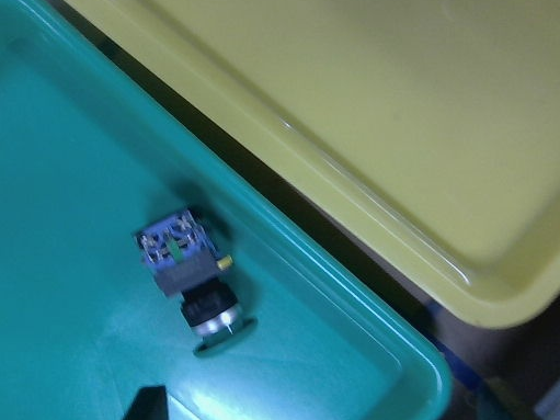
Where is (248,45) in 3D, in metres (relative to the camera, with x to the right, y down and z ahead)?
(-0.017, -0.090, 0.280)

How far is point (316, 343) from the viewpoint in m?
0.30

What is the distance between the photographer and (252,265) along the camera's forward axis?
0.29 meters

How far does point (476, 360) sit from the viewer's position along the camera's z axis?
11.91 inches

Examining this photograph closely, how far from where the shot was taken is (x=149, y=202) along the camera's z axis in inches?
11.33

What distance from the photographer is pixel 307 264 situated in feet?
0.89

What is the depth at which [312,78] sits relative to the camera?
0.926ft

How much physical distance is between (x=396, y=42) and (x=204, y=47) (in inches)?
4.15

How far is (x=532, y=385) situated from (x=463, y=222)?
110 mm

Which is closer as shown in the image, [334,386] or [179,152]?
[179,152]

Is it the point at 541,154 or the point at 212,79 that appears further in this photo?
the point at 541,154

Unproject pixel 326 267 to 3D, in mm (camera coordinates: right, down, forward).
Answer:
(24, 30, 269)

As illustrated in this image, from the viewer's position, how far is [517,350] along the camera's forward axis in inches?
11.91

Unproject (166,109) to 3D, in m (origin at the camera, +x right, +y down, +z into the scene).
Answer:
(-0.063, -0.056, 0.282)

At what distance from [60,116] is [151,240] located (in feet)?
0.29

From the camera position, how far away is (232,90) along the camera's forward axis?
266 mm

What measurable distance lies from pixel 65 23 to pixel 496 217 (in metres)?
0.25

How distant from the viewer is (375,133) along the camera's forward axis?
28.6cm

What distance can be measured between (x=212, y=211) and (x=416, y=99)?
0.13 metres

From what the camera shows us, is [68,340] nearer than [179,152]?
No

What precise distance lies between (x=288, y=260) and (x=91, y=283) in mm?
114
